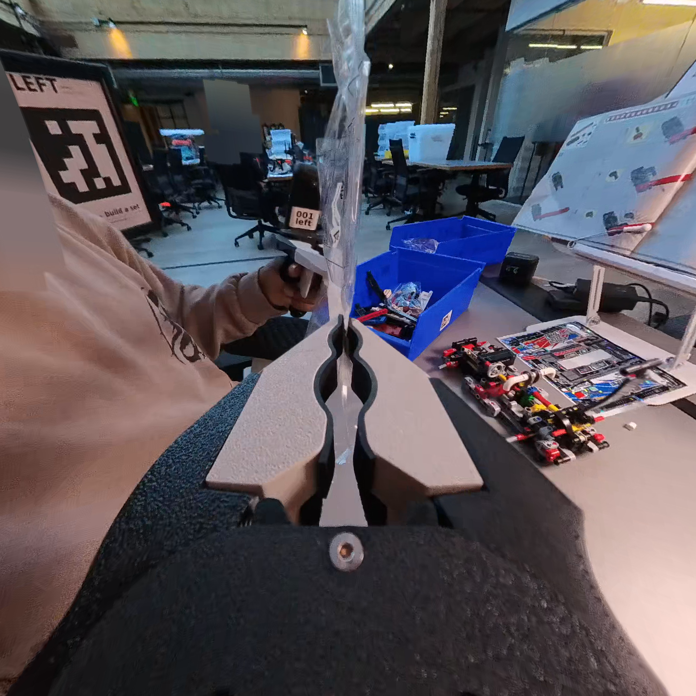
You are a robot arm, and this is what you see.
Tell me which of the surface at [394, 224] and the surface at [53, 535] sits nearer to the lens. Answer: the surface at [53, 535]
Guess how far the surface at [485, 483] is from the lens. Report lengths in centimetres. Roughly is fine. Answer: approx. 6 cm
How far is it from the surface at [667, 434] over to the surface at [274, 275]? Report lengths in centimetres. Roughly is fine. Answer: approx. 55 cm
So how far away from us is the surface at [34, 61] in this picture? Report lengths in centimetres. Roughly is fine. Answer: approx. 49 cm
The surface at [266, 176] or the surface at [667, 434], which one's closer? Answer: the surface at [667, 434]
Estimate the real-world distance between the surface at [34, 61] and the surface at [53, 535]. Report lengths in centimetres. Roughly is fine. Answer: approx. 76 cm
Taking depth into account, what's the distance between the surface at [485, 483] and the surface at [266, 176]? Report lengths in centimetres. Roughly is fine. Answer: approx. 351 cm
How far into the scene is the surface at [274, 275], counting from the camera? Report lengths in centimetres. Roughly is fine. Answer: approx. 42 cm
